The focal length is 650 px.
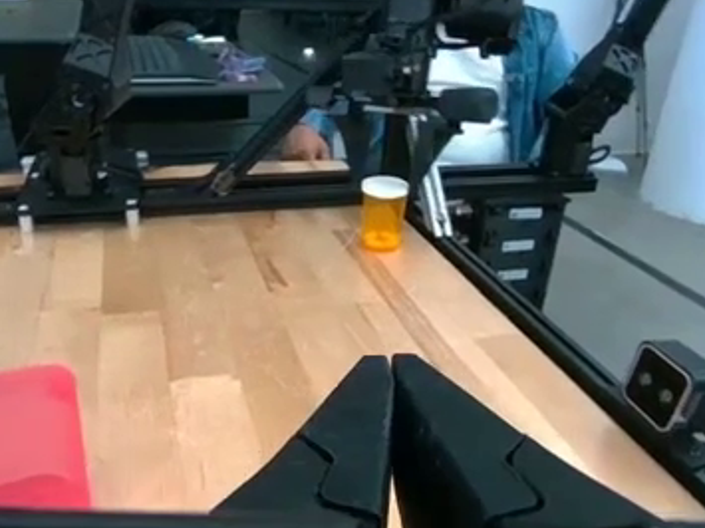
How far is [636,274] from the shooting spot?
2330mm

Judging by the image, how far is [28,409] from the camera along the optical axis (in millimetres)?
344

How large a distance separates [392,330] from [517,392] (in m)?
0.11

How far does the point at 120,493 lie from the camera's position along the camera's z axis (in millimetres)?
338

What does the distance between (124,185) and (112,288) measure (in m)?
0.17

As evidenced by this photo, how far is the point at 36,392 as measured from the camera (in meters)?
0.34

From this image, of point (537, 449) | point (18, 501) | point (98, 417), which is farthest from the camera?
point (98, 417)

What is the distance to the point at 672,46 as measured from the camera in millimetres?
2931

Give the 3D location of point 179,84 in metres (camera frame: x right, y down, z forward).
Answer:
(-0.282, -0.292, 1.030)

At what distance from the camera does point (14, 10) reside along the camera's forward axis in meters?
1.15

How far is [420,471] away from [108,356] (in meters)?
0.41

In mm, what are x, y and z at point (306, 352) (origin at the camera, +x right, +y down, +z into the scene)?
(-35, 66, 478)

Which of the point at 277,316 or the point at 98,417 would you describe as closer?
the point at 98,417

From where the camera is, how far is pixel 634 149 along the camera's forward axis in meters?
3.23

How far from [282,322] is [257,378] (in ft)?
0.25

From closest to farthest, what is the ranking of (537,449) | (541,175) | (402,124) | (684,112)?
(537,449), (402,124), (541,175), (684,112)

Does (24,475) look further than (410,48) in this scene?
No

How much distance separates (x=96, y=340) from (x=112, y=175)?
0.27 meters

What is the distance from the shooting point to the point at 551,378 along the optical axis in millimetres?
478

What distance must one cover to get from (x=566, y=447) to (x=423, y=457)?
0.36 metres

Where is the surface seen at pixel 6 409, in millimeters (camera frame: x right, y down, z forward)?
(-191, 80, 340)

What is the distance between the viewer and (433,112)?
643 millimetres

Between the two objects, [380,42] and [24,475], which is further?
[380,42]
